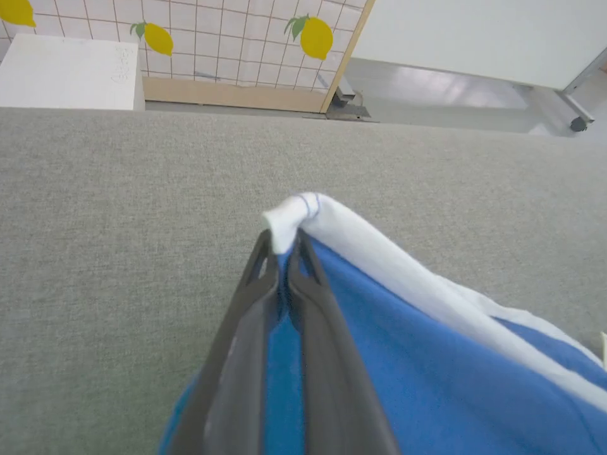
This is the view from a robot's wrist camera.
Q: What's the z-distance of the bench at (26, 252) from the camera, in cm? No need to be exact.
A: Its depth is about 13 cm.
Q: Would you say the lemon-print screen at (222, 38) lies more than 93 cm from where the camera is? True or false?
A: false
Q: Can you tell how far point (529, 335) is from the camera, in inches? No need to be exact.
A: Depth: 7 in.
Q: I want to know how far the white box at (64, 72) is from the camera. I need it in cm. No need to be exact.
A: Roughly 46 cm.
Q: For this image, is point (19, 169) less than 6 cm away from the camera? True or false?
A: false
